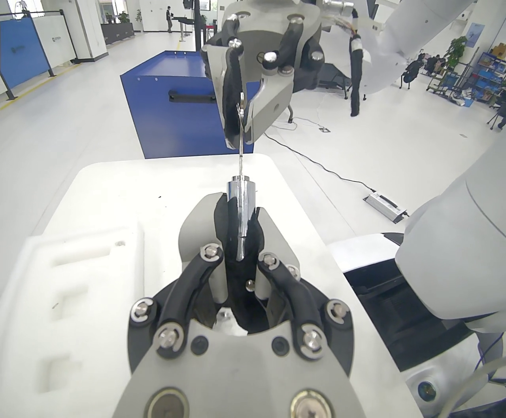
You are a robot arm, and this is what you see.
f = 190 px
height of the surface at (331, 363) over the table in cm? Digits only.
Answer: 25.8
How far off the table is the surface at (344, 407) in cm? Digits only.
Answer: 25.9
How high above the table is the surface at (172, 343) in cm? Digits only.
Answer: 25.3
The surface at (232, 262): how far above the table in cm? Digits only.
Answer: 22.8
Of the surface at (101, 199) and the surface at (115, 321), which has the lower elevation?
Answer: surface at (101, 199)
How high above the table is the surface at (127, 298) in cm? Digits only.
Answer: 3.0
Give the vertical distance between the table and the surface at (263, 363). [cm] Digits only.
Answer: 25.6
